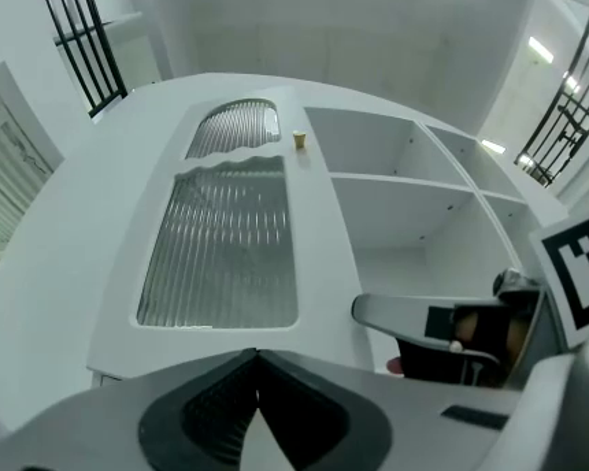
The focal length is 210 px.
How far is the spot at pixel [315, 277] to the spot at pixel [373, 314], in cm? ~6.4cm
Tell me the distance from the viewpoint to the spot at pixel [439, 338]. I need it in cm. 10.8cm from the camera.
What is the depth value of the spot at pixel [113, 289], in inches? The camera is 7.4in from the spot at pixel [113, 289].
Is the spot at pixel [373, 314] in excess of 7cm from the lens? Yep.
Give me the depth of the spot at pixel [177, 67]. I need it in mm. 2607mm.
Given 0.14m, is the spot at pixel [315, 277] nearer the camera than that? Nope.
